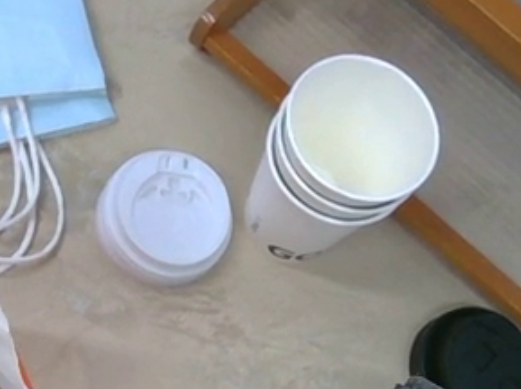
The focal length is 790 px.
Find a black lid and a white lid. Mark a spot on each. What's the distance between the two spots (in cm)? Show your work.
Black lid: at (475, 355), depth ≈ 52.6 cm
White lid: at (166, 215), depth ≈ 51.3 cm
Difference across the image ≈ 22.7 cm
Depth difference = 52.6 − 51.3 = 1.3 cm
Total distance = √(difference across the image² + depth difference²) = √(22.7² + 1.3²) = 22.7 cm
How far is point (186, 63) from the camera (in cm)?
58.0
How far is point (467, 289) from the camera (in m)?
0.568
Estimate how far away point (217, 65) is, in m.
0.584
